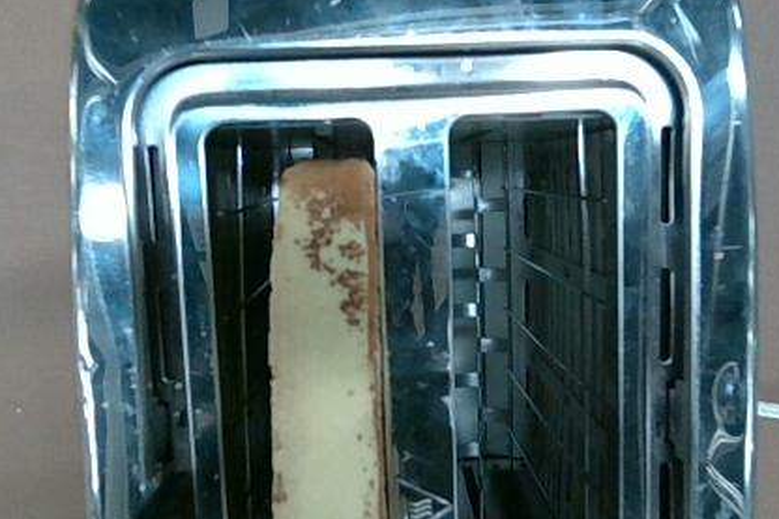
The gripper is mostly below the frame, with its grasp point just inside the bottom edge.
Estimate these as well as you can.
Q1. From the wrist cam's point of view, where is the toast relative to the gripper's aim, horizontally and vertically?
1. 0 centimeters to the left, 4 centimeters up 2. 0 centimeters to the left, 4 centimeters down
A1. 1. 0 centimeters to the left, 4 centimeters up

